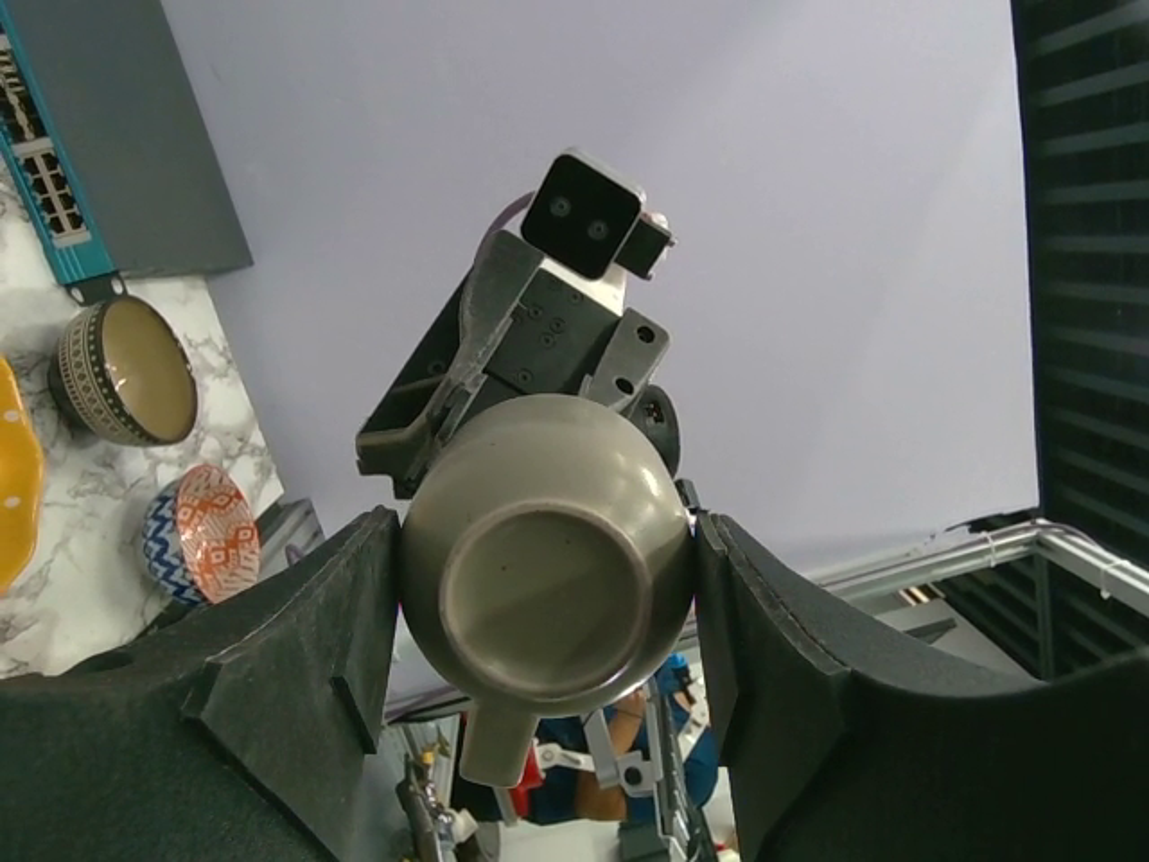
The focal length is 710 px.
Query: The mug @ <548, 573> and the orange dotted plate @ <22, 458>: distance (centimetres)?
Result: approx. 36.6 cm
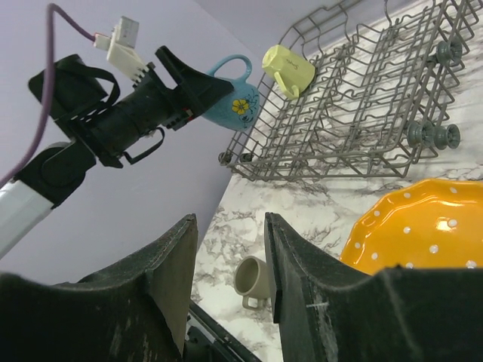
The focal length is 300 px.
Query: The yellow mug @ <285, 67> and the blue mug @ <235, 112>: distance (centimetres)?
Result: approx. 28.9 cm
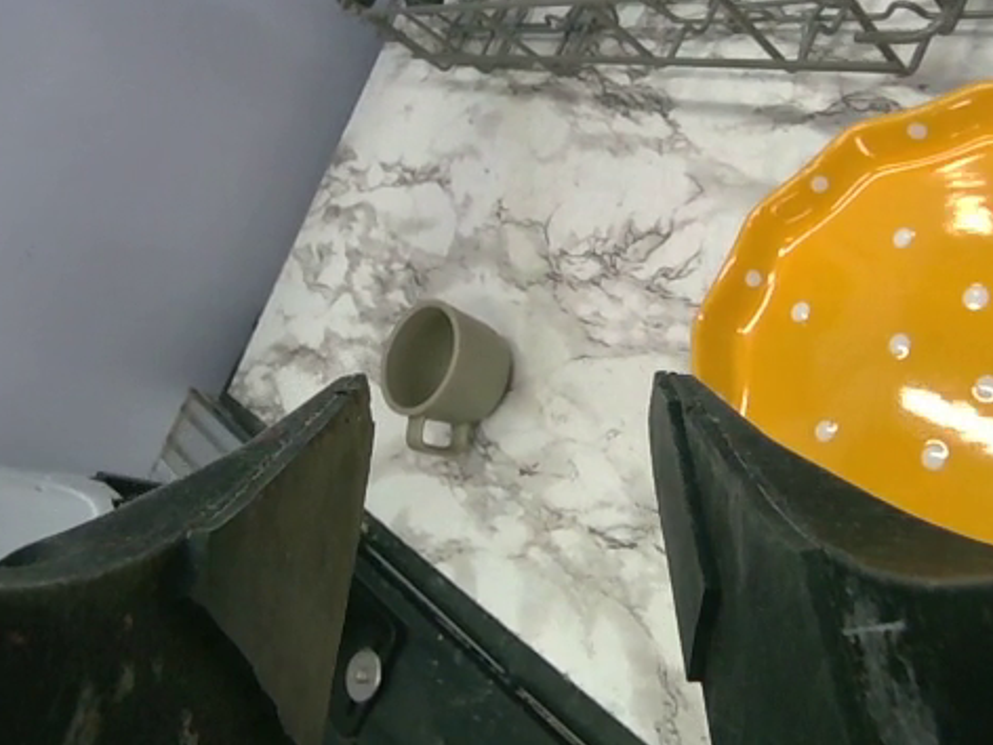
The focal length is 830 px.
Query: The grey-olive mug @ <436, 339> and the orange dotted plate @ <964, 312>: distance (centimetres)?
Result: approx. 29.7 cm
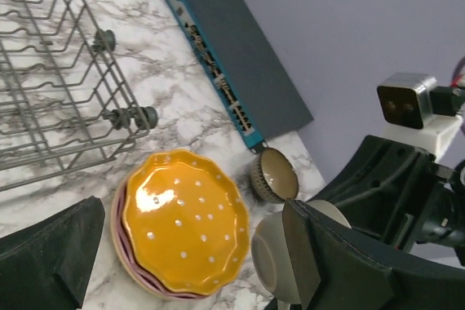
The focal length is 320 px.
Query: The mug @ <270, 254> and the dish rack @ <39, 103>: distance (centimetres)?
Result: approx. 36.5 cm
